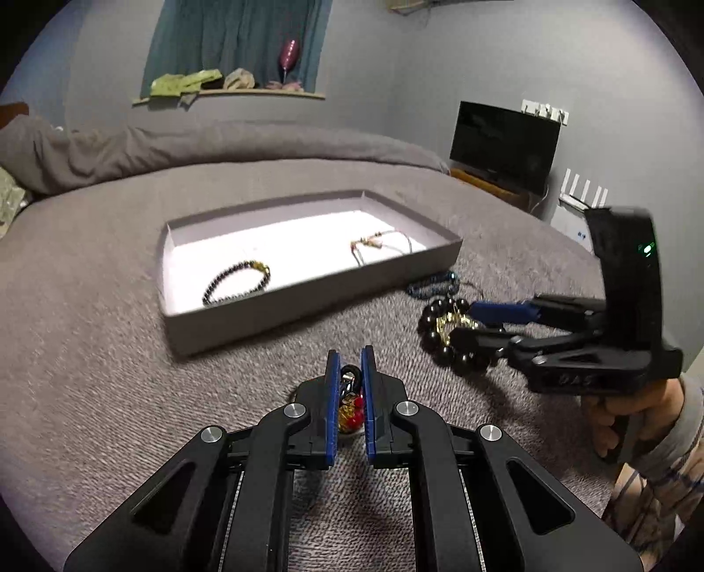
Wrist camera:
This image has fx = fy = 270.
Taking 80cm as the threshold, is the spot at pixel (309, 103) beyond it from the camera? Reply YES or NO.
YES
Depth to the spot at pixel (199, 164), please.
About 63.8cm from the camera.
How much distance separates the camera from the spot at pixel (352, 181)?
That's 60.1cm.
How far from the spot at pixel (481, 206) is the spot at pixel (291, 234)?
They're about 50.8cm apart.
